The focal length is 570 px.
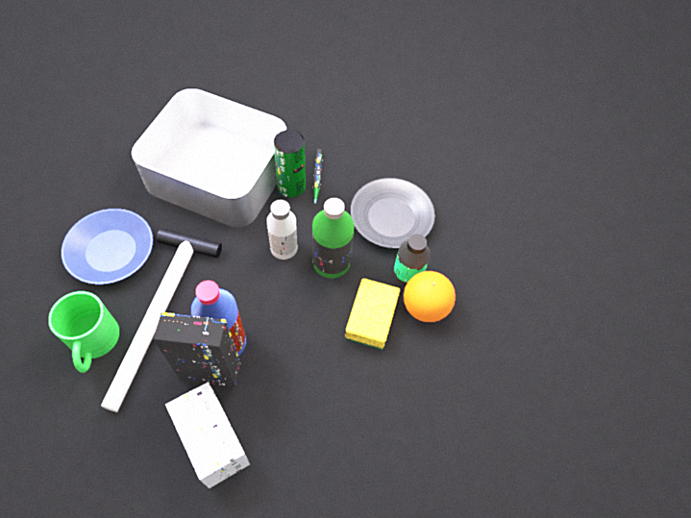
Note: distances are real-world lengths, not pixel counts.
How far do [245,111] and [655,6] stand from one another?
1072 mm

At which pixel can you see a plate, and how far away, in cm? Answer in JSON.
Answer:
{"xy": [107, 246], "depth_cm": 99.8}

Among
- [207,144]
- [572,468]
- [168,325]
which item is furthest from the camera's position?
[207,144]

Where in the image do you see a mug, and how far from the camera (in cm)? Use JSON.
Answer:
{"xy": [79, 321], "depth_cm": 92.6}

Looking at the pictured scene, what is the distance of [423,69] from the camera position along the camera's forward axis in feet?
4.143

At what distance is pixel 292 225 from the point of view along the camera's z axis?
3.068 ft

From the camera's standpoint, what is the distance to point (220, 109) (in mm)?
1092

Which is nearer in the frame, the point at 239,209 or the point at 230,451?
the point at 230,451

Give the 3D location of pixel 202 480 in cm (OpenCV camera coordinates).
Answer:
(-19.0, 29.4, 75.3)

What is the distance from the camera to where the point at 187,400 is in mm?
797

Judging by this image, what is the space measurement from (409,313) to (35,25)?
1.058m

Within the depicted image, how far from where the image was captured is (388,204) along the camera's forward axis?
1.071m

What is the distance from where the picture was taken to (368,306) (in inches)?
36.50

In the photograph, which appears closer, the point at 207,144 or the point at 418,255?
the point at 418,255

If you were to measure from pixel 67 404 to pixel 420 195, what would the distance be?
68.9 cm

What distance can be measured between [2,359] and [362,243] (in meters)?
0.616

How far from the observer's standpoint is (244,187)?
1.076 metres

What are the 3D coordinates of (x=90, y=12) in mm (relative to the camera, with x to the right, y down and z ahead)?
(-582, -565, 1308)

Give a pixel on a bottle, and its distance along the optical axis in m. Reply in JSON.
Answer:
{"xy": [411, 259], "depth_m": 0.921}

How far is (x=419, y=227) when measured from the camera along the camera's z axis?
1.041 m
